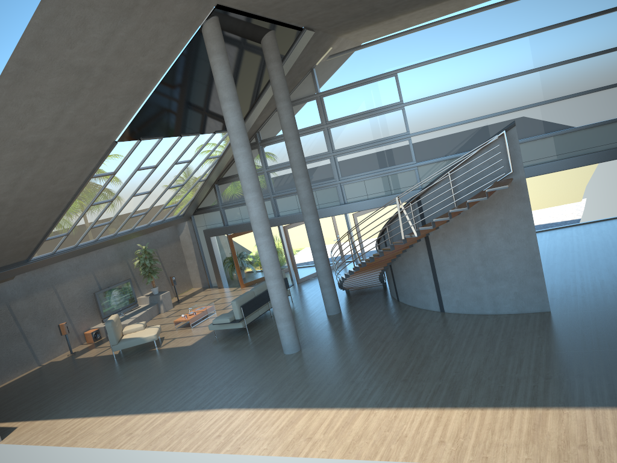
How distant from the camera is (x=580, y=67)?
14020 mm

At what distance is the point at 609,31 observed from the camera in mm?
13734

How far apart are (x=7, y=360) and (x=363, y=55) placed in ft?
42.7

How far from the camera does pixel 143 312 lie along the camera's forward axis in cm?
1727

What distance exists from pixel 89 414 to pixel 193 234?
1071 cm

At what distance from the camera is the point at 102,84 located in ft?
32.4

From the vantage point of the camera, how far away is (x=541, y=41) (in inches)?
558

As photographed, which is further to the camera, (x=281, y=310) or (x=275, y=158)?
(x=275, y=158)

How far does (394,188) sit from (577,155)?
502cm

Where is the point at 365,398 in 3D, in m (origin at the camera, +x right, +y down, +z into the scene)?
(0.90, 2.62, 8.40)

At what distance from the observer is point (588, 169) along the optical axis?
28.2 meters

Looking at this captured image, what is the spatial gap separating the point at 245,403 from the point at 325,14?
9.06 meters

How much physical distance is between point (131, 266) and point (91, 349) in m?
3.89

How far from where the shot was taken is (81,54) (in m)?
8.82

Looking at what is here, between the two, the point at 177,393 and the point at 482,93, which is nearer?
the point at 177,393

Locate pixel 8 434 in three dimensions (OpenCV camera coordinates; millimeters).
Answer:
(-5881, 3989, 10482)

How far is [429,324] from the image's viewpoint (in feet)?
35.9

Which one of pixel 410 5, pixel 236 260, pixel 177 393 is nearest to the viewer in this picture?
pixel 177 393

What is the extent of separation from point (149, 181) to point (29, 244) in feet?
11.3

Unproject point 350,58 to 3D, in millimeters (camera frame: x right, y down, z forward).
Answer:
(1254, -5112, 15770)

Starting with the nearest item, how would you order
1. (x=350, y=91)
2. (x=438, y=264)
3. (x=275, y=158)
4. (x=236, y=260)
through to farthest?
(x=438, y=264) → (x=350, y=91) → (x=275, y=158) → (x=236, y=260)

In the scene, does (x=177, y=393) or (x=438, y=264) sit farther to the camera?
(x=438, y=264)

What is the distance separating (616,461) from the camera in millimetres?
5605
